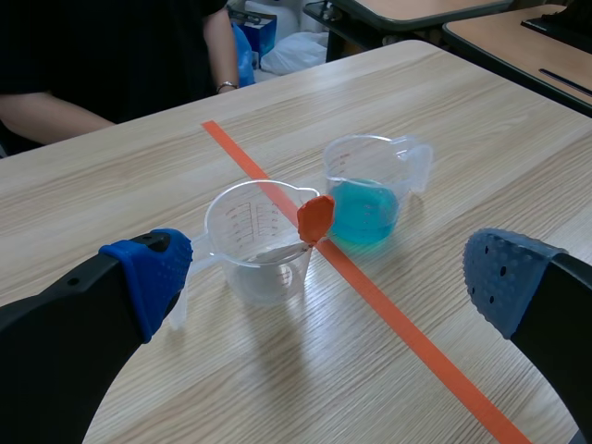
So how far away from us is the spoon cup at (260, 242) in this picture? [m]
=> I'd say 0.379 m.
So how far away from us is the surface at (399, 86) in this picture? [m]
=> I'd say 0.640 m.
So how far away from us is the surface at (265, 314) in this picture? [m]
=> I'd say 0.337 m.
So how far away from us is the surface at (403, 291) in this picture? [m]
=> I'd say 0.359 m.
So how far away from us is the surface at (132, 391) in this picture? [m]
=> I'd say 0.286 m.
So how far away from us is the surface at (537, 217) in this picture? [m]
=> I'd say 0.437 m.
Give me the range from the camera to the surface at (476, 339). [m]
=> 0.328 m from the camera.
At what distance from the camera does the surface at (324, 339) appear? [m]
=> Roughly 0.323 m from the viewpoint.
